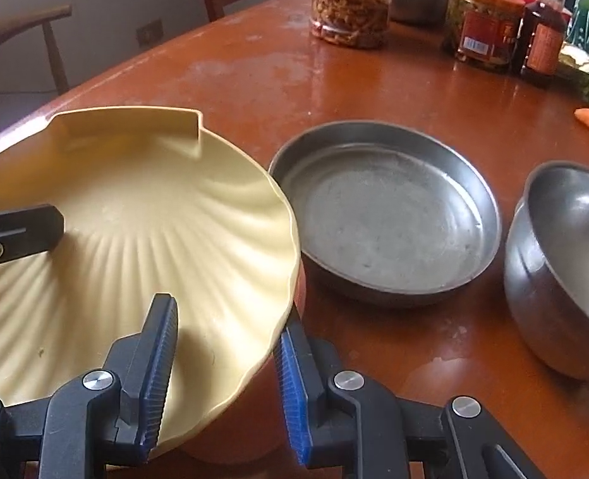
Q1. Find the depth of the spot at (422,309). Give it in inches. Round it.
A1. 7in

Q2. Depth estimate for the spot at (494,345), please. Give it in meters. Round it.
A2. 0.18m

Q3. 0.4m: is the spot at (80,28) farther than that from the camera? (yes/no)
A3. Yes

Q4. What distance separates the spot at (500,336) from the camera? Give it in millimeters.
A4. 179mm

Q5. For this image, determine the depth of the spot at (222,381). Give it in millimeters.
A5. 106mm

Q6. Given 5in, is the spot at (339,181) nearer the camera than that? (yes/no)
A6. No

